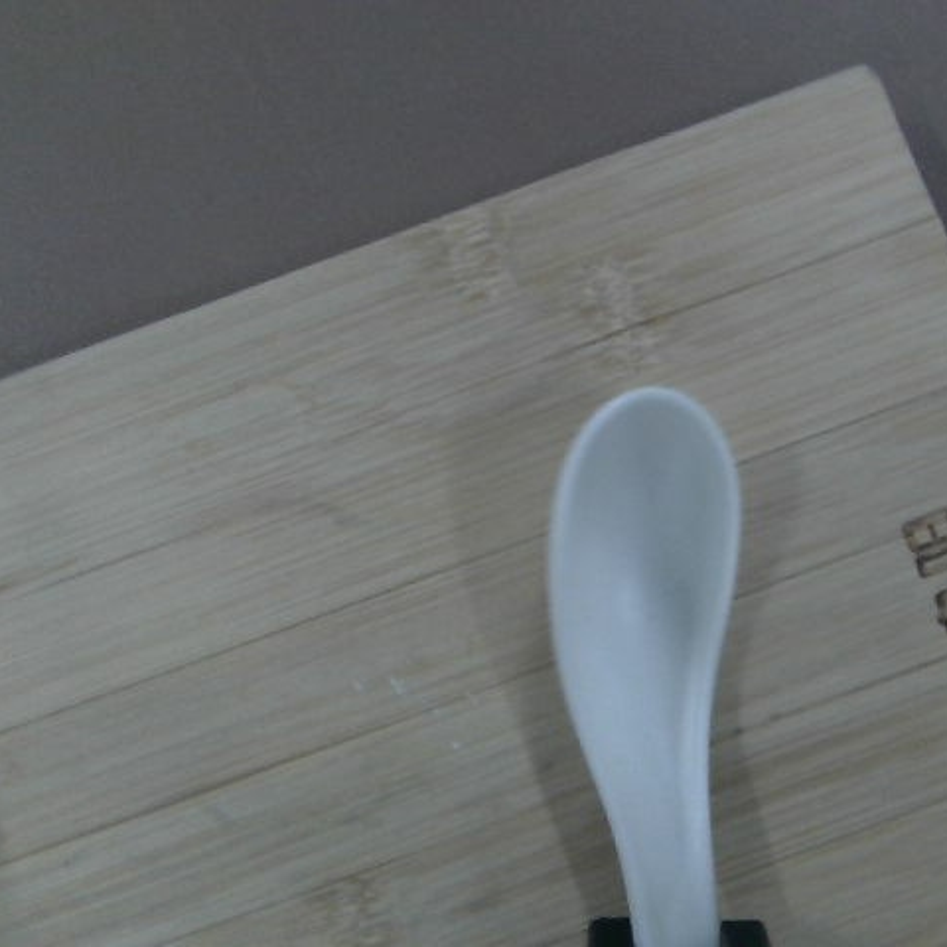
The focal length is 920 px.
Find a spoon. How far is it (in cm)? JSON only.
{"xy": [644, 517], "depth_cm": 16.1}
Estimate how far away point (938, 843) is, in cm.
15.8
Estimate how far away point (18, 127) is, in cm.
19.4
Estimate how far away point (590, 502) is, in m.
0.16
